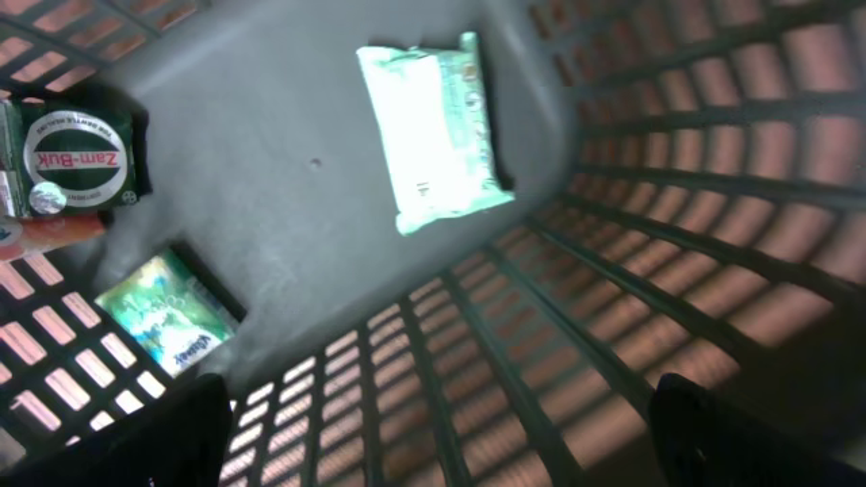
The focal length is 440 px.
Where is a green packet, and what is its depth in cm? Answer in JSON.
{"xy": [168, 317], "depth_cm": 29.1}
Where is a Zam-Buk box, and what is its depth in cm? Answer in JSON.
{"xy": [73, 163], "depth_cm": 25.5}
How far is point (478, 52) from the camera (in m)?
0.31
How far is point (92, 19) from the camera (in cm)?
22.8
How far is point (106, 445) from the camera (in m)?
0.07
